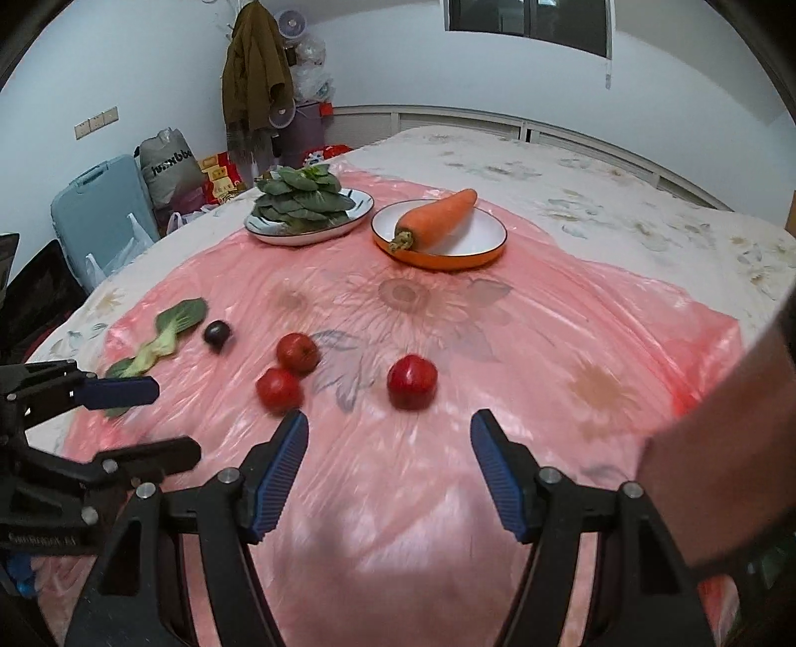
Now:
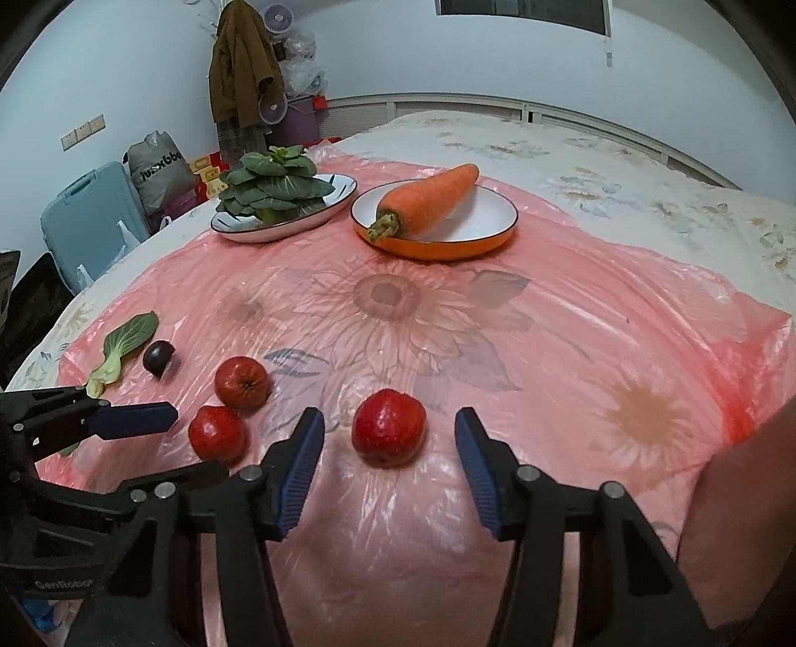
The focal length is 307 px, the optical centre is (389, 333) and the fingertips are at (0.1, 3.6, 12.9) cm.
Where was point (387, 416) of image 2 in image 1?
[413, 371]
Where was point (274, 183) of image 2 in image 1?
[308, 197]
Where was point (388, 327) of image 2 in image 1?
[406, 317]
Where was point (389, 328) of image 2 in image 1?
[407, 318]
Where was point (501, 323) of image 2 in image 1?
[489, 318]
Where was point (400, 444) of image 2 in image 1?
[423, 388]
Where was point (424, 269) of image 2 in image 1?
[431, 276]
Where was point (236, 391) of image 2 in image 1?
[297, 357]
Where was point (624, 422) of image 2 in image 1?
[580, 390]
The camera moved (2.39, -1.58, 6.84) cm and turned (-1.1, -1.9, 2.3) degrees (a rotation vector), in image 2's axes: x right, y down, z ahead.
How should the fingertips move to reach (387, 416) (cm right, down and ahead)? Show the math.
In image 1: (413, 371)
Lens distortion: small
With the camera's turn undone = (413, 371) rotated by (1.1, 1.9, -2.3) degrees = (425, 364)
Shift in y = 364 − 416 = -52 px
Pixels from centre = 364 − 333 = 31 px
Depth = (focal length × move down − pixels from centre × move ahead) ÷ shift = (307 × (-1.58) − 31 × 6.84) ÷ (-52) = (-485.06 − 212.04) ÷ (-52) = -697.1 ÷ (-52) = 13.4 cm
Right of the camera = (x − centre x) × depth ÷ focal length = (387 − 389) × 13.4 ÷ 307 = -0.1 cm
Down from the camera = (y − centre y) × depth ÷ focal length = (416 − 333) × 13.4 ÷ 307 = 3.6 cm
From the fingertips = (right, down, depth) − fingertips = (-0.1, 3.6, 13.4) − (0.1, 3.6, 12.9) = (-0.2, 0.0, 0.5) cm
Would closing now pinch that exact spot? yes
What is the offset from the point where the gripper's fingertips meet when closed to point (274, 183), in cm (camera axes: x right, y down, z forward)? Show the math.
In image 1: (308, 197)
Lens distortion: too large to triangulate
Estimated depth ≈ 27.5 cm
Right of the camera ≈ -11.9 cm
Down from the camera ≈ -15.5 cm
From the fingertips = (right, down, depth) − fingertips = (-11.9, -15.5, 27.5) − (0.1, 3.6, 12.9) = (-12.0, -19.1, 14.6) cm
Would closing now pinch that exact spot? no
